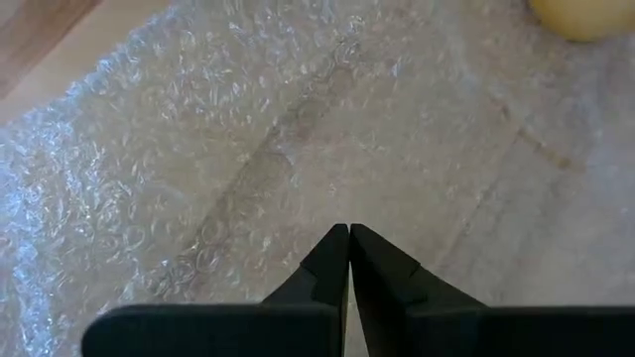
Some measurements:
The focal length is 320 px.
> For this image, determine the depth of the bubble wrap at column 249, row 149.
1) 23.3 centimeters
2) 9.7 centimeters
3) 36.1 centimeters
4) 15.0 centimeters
4
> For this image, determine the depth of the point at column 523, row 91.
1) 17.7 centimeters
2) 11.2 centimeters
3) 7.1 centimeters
1
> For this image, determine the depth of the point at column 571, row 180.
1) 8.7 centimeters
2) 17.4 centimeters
2
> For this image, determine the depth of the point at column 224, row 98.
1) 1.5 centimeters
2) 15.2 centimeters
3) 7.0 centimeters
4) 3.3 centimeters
2
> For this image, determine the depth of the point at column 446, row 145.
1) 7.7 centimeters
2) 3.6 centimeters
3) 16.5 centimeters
3
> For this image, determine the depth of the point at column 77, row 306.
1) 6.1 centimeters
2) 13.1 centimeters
2
